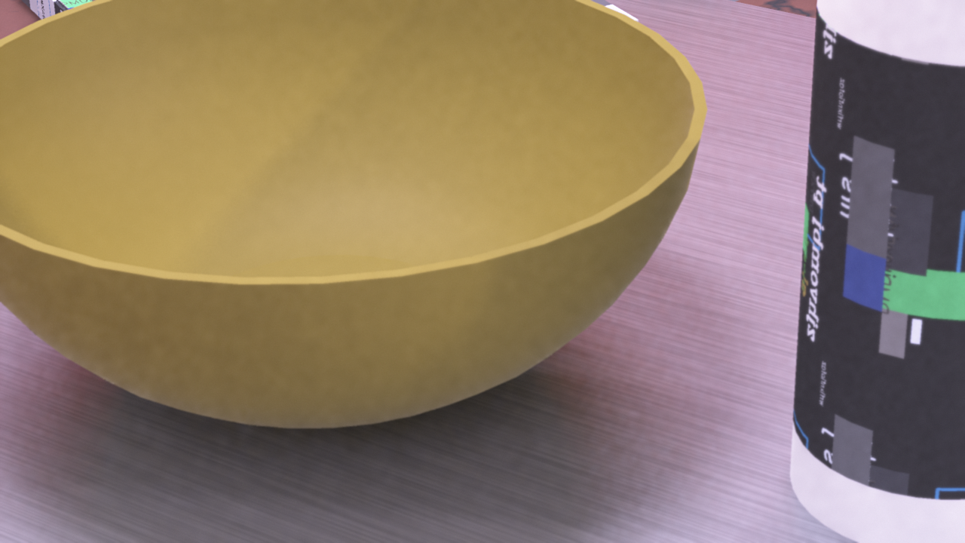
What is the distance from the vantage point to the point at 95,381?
55.1 centimetres

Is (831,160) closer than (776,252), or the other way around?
(831,160)

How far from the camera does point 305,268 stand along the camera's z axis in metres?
0.593

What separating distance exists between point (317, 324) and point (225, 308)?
0.063 ft

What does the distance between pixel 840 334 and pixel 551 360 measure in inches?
4.17

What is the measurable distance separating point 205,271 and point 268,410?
106 mm

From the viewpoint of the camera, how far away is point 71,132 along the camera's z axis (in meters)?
0.590

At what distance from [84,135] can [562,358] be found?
14.2cm

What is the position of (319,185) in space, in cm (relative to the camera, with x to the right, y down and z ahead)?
(-4.5, -2.3, 61.5)

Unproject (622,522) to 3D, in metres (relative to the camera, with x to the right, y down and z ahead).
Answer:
(0.031, 0.055, 0.494)

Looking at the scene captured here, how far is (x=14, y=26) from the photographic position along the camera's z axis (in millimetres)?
767

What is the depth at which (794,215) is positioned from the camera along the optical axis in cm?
62.5

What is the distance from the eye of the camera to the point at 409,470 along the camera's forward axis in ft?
1.685

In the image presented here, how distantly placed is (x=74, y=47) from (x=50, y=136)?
0.026m

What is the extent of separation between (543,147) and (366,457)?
119 mm

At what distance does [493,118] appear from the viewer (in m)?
0.610

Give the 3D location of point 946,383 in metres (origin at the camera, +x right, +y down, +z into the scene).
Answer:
(0.095, 0.023, 0.459)

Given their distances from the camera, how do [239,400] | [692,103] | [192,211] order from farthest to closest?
[192,211], [692,103], [239,400]

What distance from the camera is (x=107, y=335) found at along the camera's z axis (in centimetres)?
47.8

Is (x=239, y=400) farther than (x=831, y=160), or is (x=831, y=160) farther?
(x=239, y=400)

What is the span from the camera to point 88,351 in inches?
19.26

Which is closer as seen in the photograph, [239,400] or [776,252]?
[239,400]

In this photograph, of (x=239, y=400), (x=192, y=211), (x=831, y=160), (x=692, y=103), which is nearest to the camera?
(x=831, y=160)
